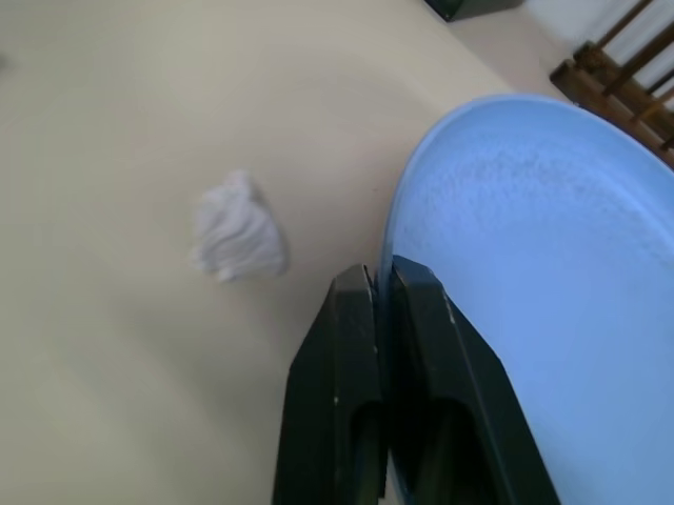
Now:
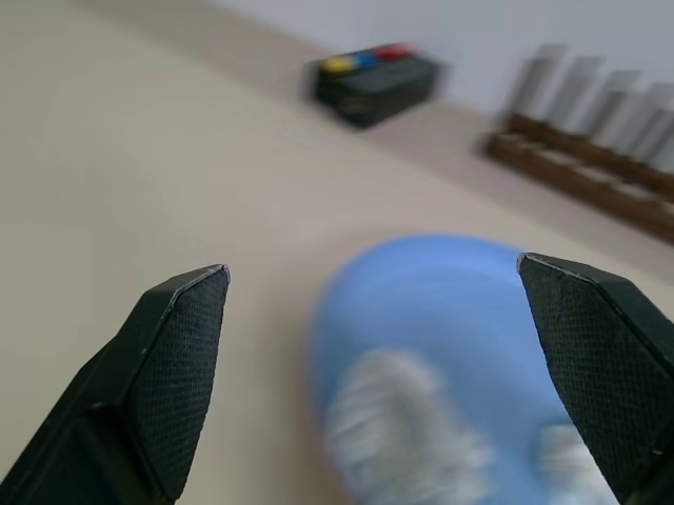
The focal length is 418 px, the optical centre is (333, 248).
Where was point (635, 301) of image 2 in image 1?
on the gripper
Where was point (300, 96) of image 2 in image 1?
out of view
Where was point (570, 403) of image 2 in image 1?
on the gripper
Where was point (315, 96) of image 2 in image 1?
out of view
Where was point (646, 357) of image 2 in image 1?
on the gripper
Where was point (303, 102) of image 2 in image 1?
out of view
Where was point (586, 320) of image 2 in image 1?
on the gripper
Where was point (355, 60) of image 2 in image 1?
out of view
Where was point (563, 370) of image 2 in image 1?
on the gripper
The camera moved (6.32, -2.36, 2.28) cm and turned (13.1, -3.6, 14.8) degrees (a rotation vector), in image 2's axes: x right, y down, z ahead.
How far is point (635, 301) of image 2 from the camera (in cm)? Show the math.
Match in image 1: it moves with the camera, so can't triangulate
Estimated depth: about 6.9 cm
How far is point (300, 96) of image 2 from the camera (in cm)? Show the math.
Match in image 1: out of view, so can't triangulate
Estimated depth: about 45.2 cm
